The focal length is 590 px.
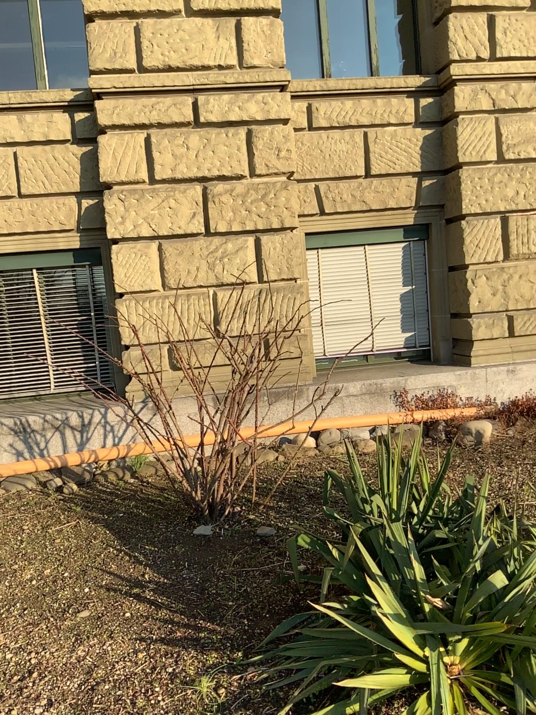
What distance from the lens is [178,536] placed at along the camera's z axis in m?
3.61

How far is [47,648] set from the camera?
2549mm

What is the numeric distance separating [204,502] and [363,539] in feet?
5.36

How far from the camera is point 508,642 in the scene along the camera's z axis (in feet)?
6.11

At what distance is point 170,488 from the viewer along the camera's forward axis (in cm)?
450

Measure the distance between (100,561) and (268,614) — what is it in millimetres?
1139

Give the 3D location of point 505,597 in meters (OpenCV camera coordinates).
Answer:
(0.76, 0.79, 1.90)

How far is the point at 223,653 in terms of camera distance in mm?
2422

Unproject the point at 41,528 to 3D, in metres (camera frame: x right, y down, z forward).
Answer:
(-1.49, 1.18, 3.92)

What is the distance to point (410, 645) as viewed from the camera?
2037 millimetres

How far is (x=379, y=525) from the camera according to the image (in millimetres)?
2410

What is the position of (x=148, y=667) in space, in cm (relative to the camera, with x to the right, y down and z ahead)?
(-48, 127, 238)

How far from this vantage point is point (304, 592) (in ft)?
9.34

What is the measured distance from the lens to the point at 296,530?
3521 millimetres
